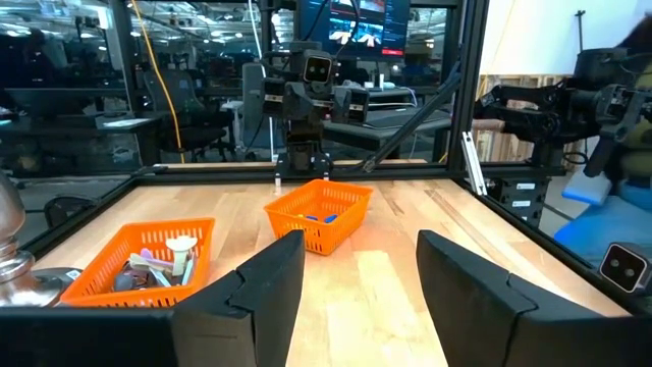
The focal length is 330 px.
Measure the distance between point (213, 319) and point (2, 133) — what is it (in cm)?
274.6

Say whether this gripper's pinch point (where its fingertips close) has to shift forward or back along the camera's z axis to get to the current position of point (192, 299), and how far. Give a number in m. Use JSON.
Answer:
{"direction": "back", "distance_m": 0.047}

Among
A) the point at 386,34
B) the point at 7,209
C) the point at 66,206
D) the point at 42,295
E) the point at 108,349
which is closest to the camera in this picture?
the point at 108,349

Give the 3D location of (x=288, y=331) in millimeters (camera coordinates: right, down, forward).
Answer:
(-10, 37, 85)

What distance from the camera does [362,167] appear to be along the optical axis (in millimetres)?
792

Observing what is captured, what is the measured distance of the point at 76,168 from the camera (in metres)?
2.504

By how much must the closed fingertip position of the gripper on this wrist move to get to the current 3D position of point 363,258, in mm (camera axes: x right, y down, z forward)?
(38, 81, 352)

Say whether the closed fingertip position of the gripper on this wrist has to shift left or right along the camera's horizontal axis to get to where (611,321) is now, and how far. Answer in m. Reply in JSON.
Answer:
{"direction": "right", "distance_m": 0.025}

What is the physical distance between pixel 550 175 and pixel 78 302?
37.23 inches

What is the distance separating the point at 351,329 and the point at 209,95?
3238mm

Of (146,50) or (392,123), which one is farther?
(146,50)

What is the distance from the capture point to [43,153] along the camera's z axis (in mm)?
2361

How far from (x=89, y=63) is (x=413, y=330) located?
3609mm

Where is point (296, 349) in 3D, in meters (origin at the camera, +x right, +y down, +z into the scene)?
(-0.030, 0.154, 0.311)

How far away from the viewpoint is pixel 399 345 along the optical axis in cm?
31.6

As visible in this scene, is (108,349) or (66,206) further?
(66,206)

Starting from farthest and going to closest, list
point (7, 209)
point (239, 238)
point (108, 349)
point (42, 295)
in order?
point (239, 238) > point (42, 295) > point (7, 209) > point (108, 349)

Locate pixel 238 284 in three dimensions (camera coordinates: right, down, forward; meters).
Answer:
(-0.018, 0.020, 0.067)

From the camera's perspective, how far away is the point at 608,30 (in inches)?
107.86

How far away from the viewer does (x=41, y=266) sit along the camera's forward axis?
434 mm

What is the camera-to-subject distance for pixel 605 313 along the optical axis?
363mm

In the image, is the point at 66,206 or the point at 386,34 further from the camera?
the point at 386,34

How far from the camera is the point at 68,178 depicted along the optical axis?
8.777ft

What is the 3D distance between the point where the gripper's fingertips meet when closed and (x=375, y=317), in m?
0.273

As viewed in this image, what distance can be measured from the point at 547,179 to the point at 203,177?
83.9 cm

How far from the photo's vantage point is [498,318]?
6.3cm

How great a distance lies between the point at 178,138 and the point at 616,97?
2.474 m
